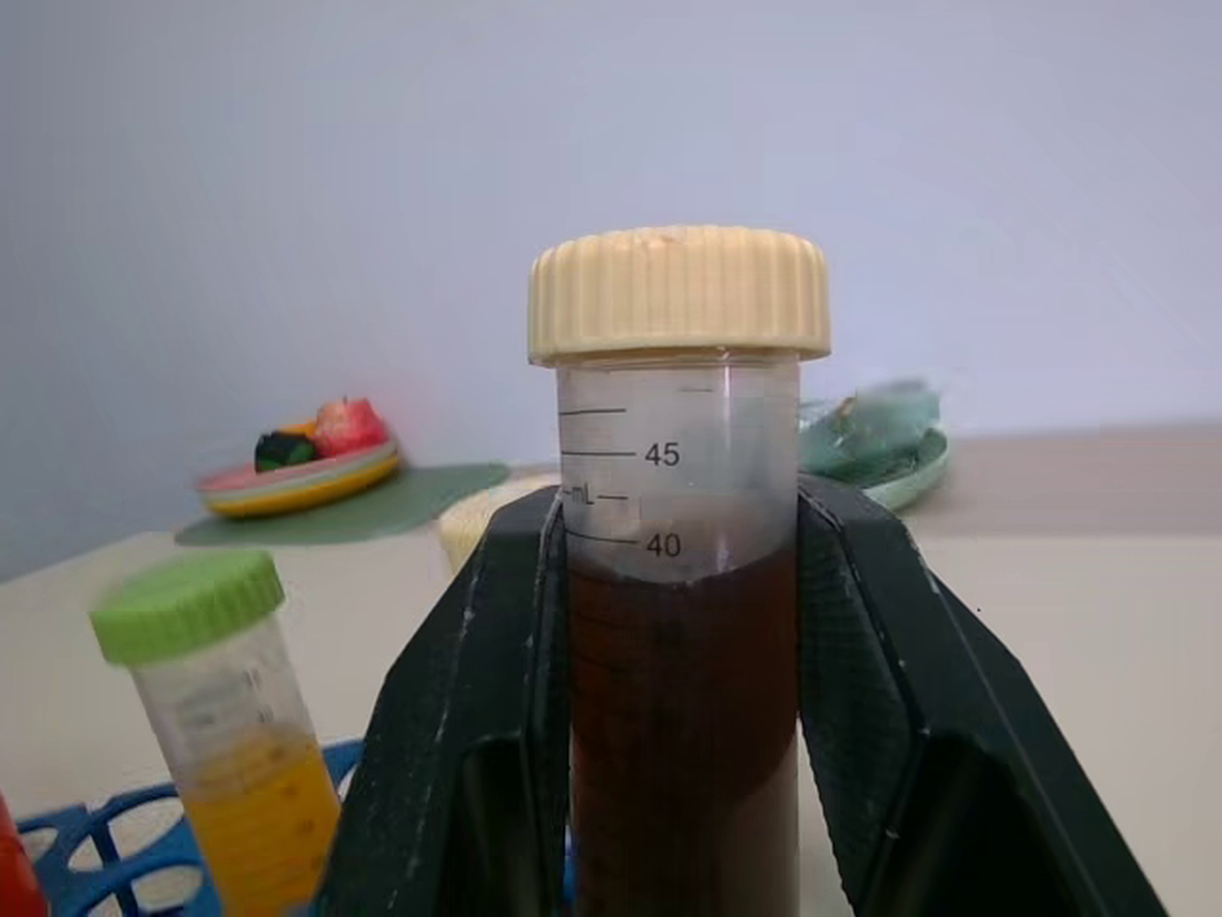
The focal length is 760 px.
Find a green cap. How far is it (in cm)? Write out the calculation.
Pixel: (176, 610)
Edge pixels: (96, 634), (275, 575)
Size in the image = √((275 - 96)² + (634 - 575)²) = 188 px
Actual size ≈ 3.5 cm
Depth = focal length × actual size / size in the image = 760 × 3.5 / 188 = 14.1 cm
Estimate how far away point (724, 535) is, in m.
0.077
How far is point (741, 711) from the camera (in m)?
0.080
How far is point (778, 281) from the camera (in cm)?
7.6
